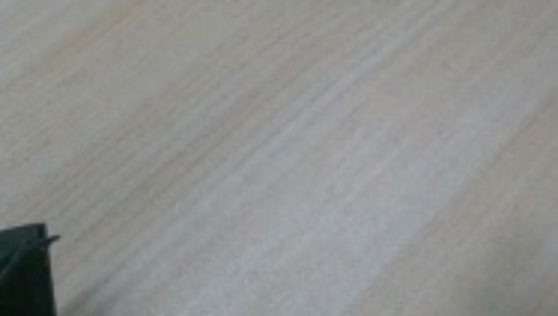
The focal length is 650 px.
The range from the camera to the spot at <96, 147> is 0.123 meters.
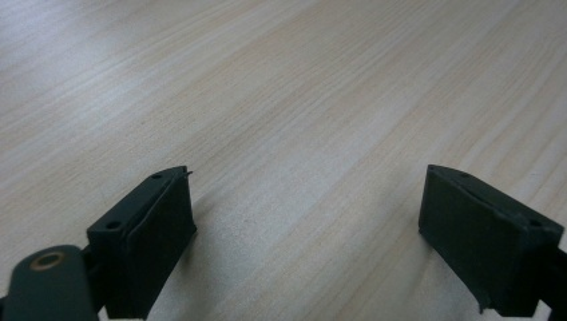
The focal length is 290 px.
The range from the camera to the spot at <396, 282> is 0.095 meters.
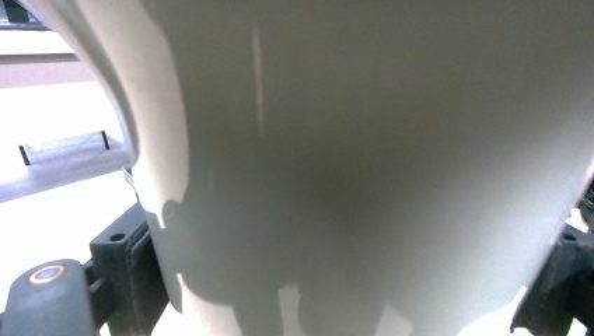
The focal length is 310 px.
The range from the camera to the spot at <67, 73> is 1.282 meters.
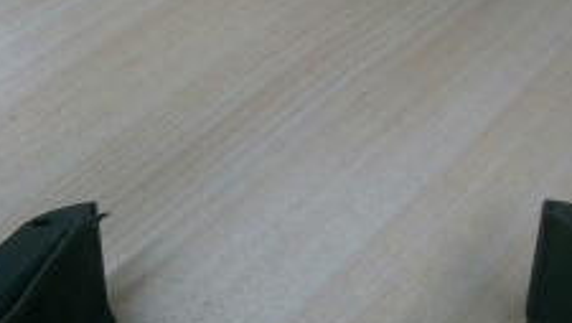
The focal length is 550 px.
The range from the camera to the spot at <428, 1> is 0.149 meters.
